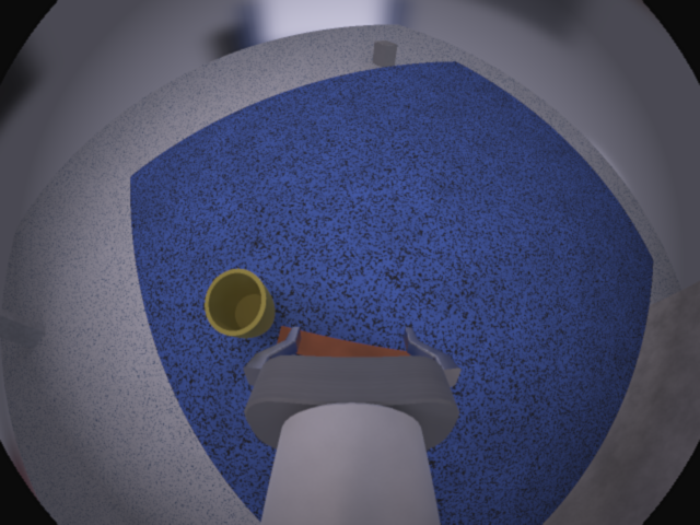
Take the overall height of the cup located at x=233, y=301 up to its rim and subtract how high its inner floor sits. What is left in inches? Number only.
1.8
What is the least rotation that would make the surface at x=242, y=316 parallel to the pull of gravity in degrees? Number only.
89
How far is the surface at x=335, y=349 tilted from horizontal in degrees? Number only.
0
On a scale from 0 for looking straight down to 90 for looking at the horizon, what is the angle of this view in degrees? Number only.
24
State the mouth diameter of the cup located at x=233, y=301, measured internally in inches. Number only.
1.9
